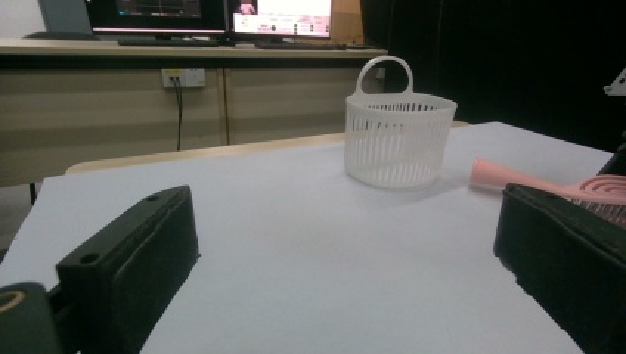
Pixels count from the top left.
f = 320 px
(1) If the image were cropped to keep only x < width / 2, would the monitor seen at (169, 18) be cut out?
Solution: no
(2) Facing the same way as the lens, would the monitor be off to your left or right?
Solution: left
